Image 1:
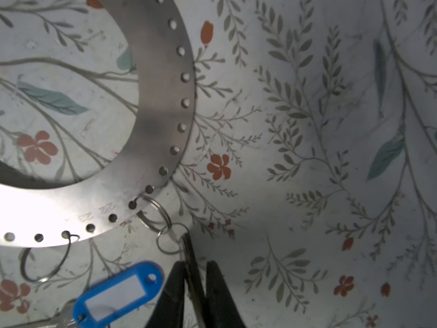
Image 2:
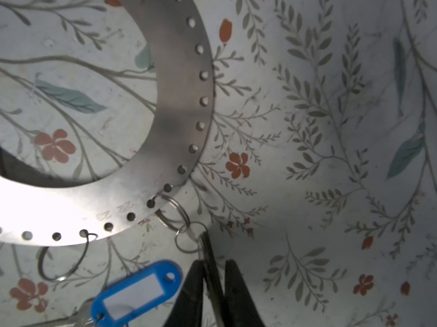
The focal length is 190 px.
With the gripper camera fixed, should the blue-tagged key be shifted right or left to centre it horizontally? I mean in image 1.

Right

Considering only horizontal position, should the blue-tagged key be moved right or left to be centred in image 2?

Right

